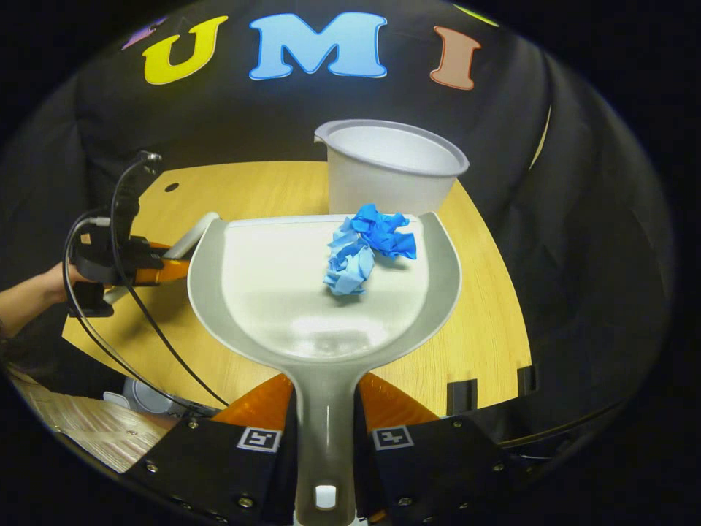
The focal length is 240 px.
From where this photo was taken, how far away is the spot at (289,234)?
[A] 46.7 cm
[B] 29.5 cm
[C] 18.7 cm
C
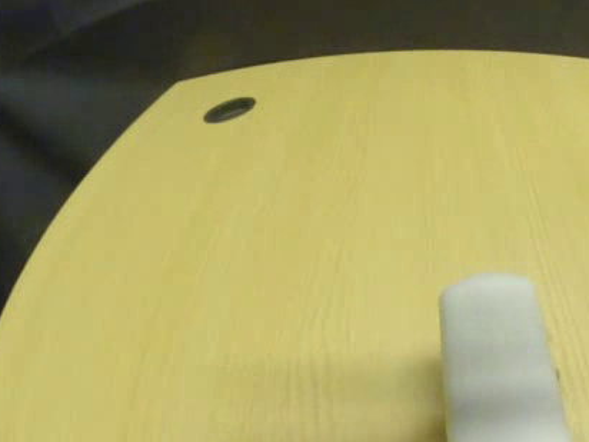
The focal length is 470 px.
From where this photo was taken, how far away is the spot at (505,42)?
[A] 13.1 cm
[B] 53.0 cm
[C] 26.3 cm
B
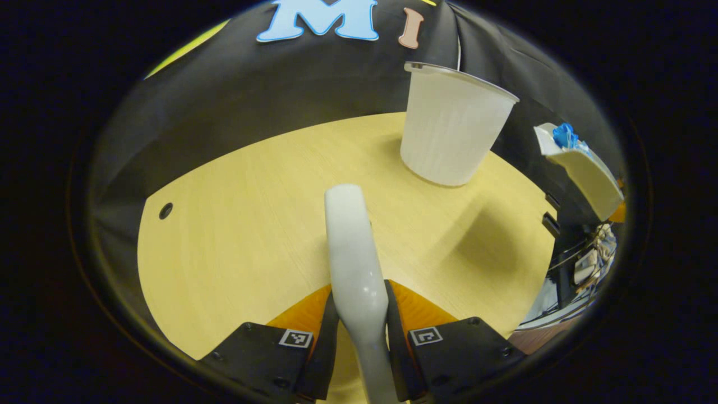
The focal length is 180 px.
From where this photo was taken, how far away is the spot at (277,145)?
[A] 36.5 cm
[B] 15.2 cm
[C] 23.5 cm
A
